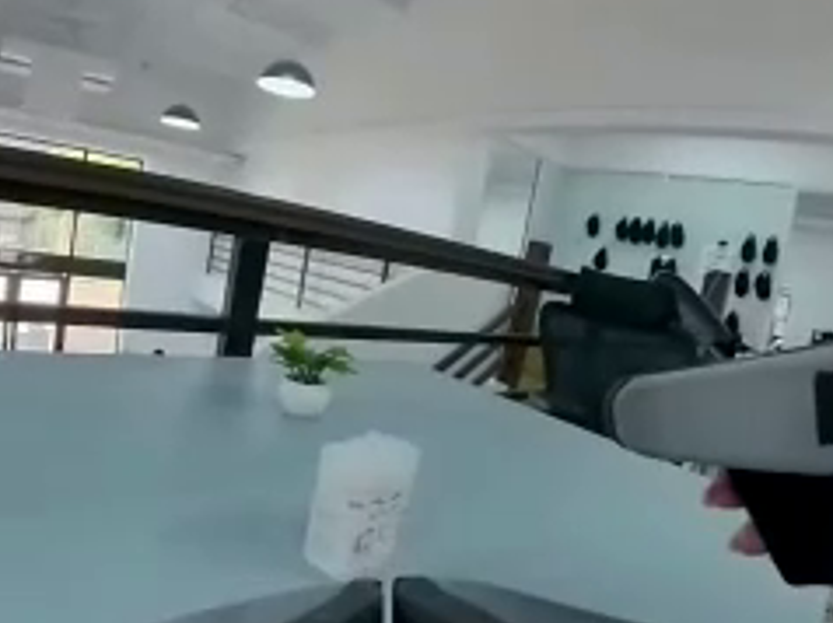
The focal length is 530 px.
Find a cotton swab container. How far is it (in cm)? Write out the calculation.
Pixel: (362, 509)
Edges: (313, 496), (399, 515)
Size in the image = sqrt((399 - 313)^2 + (515 - 496)^2) = 88 px
Actual size: about 5.6 cm
Distance = focal length * actual size / size in the image = 530 * 5.6 / 88 = 33.7 cm
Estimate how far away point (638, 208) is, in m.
4.784
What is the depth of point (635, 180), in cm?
480.0
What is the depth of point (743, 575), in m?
0.386
